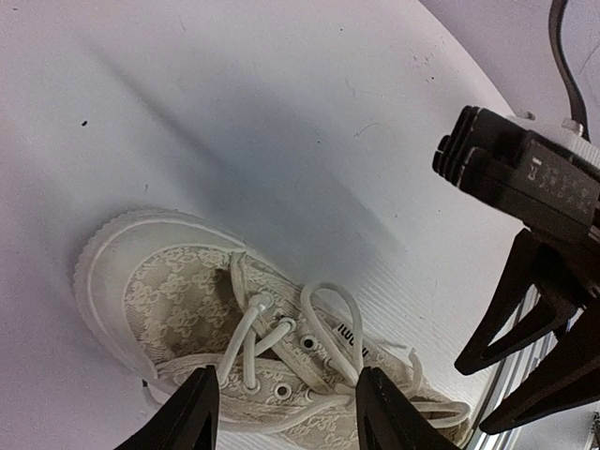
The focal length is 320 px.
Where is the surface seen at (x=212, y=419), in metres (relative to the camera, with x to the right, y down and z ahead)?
(-0.024, 0.062, 0.083)

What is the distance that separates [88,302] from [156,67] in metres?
0.177

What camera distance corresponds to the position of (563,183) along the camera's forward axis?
0.060 meters

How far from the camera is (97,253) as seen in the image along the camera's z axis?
0.416 feet

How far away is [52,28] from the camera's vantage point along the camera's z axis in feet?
0.589

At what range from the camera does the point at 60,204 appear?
16.4 cm

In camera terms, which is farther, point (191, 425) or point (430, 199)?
point (430, 199)

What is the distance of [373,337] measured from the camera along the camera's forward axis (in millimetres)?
228

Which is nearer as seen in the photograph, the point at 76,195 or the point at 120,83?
the point at 76,195

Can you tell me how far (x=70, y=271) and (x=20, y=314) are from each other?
46 mm

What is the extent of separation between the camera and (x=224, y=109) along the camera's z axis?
223mm

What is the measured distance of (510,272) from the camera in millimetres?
127

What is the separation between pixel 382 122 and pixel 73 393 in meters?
0.325

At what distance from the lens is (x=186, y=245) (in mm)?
144

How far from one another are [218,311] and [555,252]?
0.170m

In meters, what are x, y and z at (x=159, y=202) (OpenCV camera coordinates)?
(-0.084, -0.011, 0.191)

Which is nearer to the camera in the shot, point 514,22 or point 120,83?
point 120,83

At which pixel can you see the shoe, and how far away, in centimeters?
(177, 291), 14.8 centimeters
